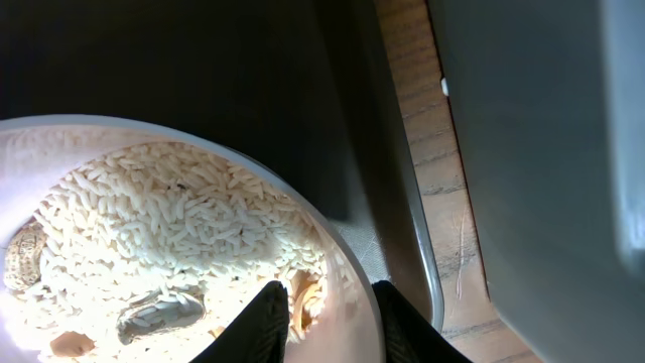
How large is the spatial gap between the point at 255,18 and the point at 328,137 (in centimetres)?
4.1

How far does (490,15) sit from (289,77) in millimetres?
56

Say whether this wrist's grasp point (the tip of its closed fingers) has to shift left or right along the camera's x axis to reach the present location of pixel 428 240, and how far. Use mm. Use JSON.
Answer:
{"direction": "right", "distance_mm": 39}

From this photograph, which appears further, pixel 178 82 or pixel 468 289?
pixel 468 289

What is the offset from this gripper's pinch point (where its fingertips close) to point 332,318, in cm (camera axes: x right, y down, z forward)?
(0.3, 0.9, 0.7)

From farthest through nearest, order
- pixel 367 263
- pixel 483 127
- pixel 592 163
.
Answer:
1. pixel 367 263
2. pixel 483 127
3. pixel 592 163

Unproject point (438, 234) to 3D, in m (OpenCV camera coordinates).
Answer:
(0.042, 0.019, 0.120)

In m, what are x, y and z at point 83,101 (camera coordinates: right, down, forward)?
(-0.074, -0.025, 0.099)

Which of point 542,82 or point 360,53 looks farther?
point 360,53

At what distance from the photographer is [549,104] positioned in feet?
0.215

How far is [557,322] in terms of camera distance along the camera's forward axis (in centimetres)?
8.9

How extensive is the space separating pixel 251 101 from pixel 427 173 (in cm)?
6.3

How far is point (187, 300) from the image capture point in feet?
0.338

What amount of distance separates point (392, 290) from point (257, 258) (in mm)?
43

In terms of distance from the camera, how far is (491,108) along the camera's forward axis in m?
0.086

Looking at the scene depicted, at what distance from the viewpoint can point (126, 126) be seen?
0.088 meters

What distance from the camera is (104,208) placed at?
0.308 feet

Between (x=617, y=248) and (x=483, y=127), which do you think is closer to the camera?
(x=617, y=248)

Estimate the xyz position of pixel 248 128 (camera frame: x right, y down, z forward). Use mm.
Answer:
(-25, -17, 105)

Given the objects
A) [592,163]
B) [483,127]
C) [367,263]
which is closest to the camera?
[592,163]

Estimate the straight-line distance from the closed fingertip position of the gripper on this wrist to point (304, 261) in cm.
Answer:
1.3

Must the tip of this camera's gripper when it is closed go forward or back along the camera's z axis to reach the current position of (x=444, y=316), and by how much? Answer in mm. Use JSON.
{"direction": "forward", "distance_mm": 36}

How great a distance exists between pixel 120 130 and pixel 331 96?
2.41 inches

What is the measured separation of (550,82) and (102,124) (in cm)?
10.6

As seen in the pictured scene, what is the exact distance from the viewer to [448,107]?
108 mm

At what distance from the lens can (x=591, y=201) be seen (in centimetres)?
6.4

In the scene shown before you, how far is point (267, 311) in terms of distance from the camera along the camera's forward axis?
2.91 inches
